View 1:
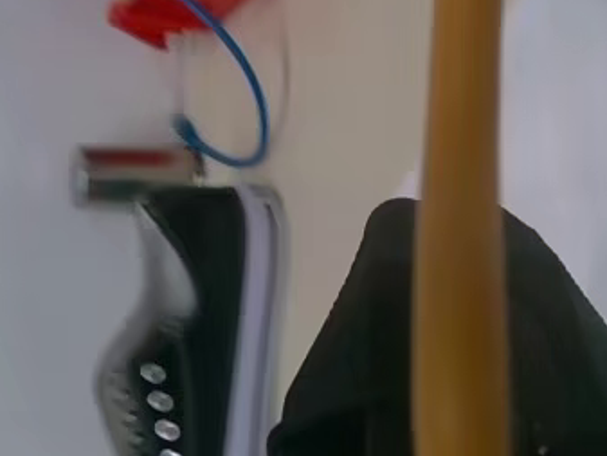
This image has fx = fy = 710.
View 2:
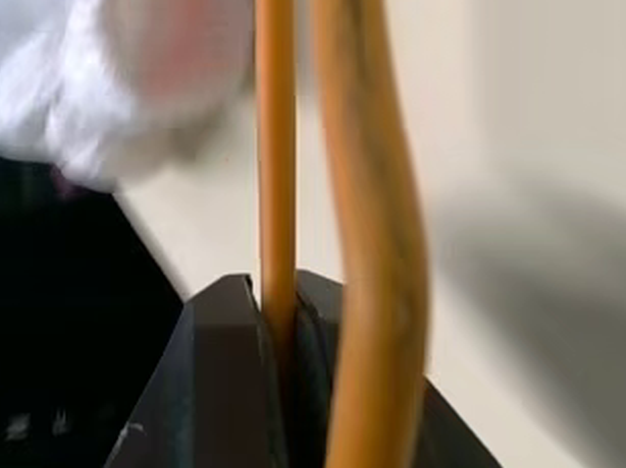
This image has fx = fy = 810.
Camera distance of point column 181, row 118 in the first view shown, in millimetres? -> 572 mm.
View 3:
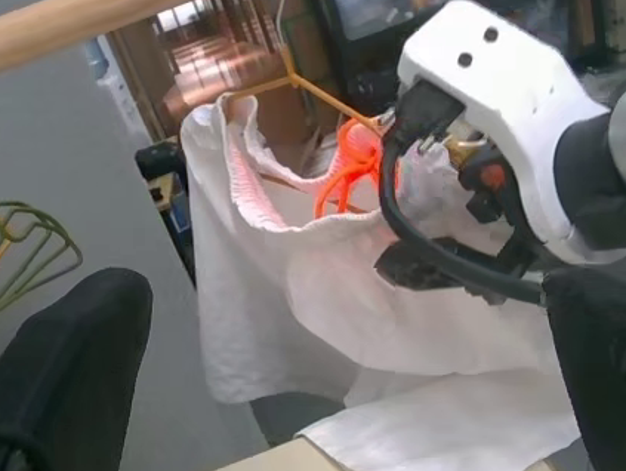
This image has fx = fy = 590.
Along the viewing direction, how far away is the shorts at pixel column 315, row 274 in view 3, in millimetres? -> 369 mm.
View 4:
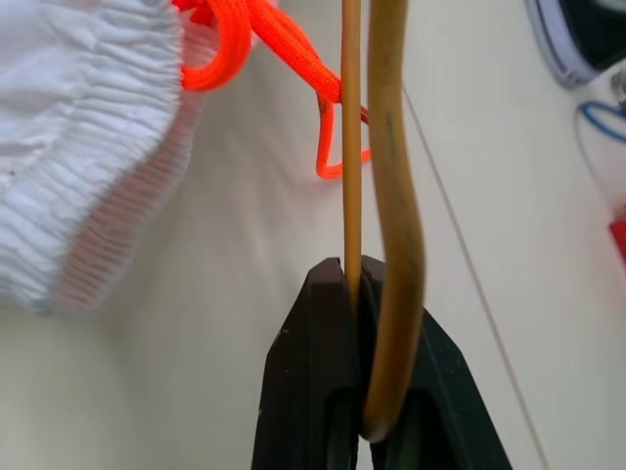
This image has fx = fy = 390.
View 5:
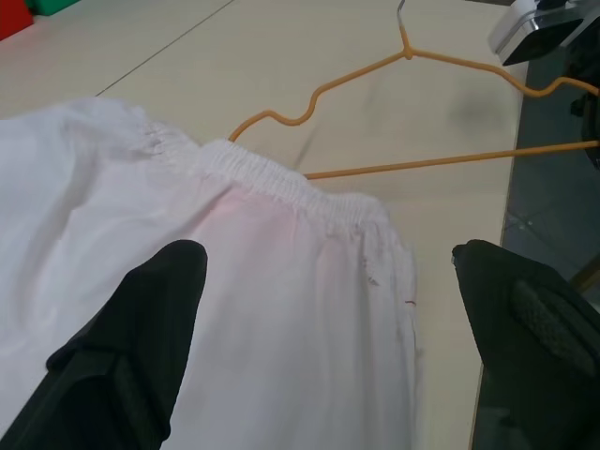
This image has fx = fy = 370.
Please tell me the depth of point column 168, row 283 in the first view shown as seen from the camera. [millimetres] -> 426 mm.
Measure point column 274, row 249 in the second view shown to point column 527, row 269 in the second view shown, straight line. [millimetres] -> 40 mm.
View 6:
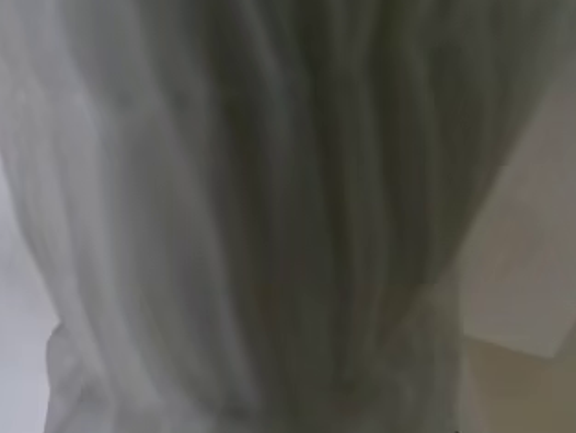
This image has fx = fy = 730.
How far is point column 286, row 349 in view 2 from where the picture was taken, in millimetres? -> 79 mm.
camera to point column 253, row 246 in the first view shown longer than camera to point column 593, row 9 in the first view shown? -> Yep.
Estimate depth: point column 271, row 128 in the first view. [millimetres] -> 435 mm.
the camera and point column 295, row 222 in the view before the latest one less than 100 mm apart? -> Nope.
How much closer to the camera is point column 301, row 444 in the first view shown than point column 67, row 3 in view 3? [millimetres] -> 212 mm.
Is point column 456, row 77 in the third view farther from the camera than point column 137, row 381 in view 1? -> Nope.
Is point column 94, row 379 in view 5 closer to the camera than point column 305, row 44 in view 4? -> Yep.
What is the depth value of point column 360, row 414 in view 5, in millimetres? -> 179 mm.
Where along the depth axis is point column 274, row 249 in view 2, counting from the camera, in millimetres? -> 82 mm.
